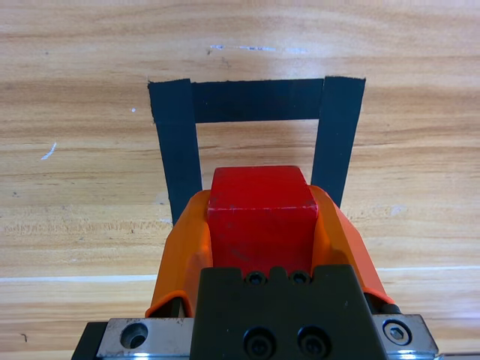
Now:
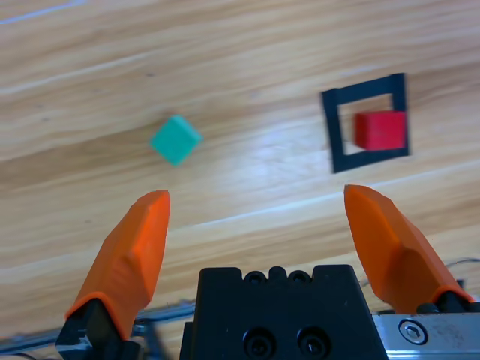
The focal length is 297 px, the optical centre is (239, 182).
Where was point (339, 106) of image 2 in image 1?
[194, 124]
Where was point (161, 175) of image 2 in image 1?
out of view
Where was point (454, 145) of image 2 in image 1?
[415, 239]
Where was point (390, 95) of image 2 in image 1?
[316, 125]
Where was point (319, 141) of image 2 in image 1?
[148, 187]
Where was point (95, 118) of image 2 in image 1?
out of view
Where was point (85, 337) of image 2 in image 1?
on the gripper
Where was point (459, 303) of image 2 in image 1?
on the gripper
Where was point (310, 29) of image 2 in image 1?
out of view
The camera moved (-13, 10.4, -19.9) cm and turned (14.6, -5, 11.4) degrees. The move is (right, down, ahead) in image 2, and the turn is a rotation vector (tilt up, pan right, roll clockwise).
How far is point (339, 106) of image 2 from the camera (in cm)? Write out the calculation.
In image 1: (194, 124)
Lens distortion: small
Corrected for the turn = (194, 124) rotated by (-14.6, 5, -11.4) degrees = (218, 207)
Parallax in x = 218 - 339 = -121 px
Pixels from centre = 218 - 239 = -21 px
Depth = (focal length × move right - pixels from centre × move ahead) / parallax = (297 × (-13) - (-21) × (-19.9)) / (-121) = (-3861 - 417.9) / (-121) = -4278.9 / (-121) = 35.4 cm
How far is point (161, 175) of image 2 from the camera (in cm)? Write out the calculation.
In image 1: out of view, so can't triangulate
Depth by eye ≈ 37.1 cm
